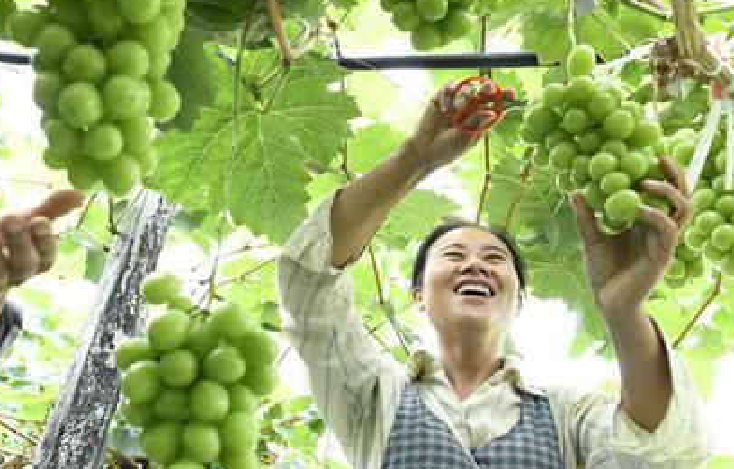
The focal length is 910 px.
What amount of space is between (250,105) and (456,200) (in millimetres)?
708

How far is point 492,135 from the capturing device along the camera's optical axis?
1770mm

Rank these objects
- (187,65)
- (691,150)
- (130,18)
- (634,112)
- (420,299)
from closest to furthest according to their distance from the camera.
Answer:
1. (130,18)
2. (187,65)
3. (634,112)
4. (691,150)
5. (420,299)

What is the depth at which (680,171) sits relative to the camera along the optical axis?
1104 mm

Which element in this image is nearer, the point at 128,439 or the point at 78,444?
the point at 78,444

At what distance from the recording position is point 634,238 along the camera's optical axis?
4.20 feet

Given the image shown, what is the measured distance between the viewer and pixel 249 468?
2.19 ft

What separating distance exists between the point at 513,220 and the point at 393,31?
0.46 metres

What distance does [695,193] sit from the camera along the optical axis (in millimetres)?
1372

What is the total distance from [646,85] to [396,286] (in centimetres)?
148

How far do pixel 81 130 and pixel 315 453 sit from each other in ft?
10.5

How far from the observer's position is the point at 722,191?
135 cm

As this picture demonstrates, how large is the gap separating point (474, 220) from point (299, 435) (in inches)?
68.7

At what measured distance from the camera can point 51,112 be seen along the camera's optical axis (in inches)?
22.9

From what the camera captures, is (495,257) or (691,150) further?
(495,257)

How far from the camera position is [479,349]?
6.22 feet

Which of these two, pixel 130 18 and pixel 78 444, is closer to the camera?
pixel 130 18

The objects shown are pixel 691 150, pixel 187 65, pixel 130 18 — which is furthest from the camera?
pixel 691 150

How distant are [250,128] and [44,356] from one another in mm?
2820

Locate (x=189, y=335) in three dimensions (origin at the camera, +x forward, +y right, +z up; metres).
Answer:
(0.69, -0.14, -0.08)

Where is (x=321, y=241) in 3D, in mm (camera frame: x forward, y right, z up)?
(1395, -71, -11)

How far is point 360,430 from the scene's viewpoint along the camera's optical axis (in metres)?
1.74

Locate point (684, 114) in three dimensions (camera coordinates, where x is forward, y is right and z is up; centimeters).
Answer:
(150, 50, 19)
